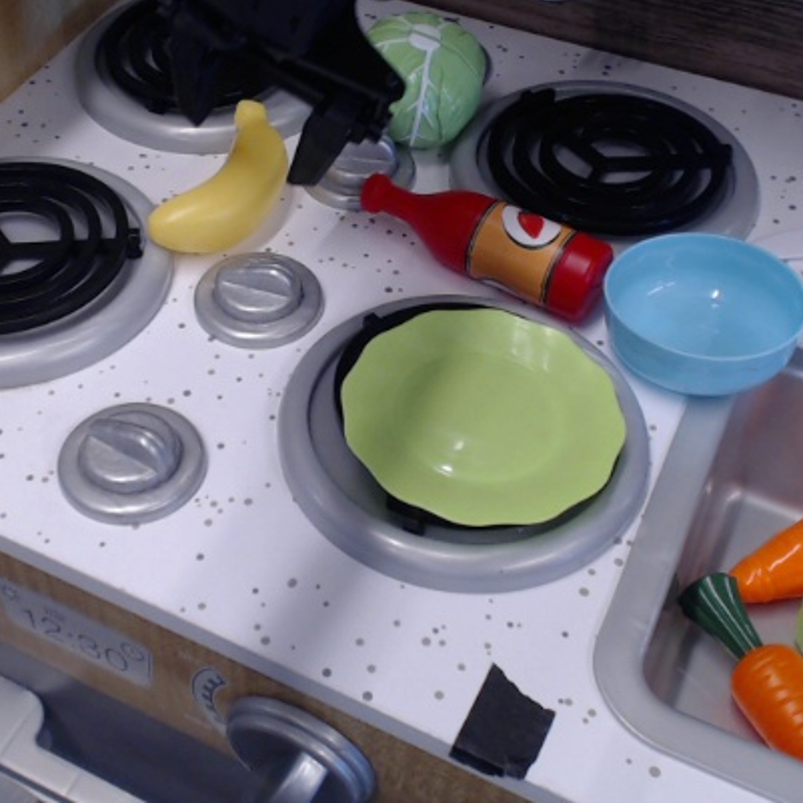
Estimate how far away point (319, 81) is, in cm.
45.7
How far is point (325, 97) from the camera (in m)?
0.454
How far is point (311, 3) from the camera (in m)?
0.415
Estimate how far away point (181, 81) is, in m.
0.477
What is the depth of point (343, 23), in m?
0.450
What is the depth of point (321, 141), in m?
0.459
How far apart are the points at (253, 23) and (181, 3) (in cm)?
3.7
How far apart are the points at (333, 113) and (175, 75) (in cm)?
7.1
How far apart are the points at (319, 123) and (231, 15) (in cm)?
5.0
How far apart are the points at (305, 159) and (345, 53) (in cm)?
4.8
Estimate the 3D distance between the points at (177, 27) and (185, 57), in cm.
1.4
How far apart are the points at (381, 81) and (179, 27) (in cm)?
8.0
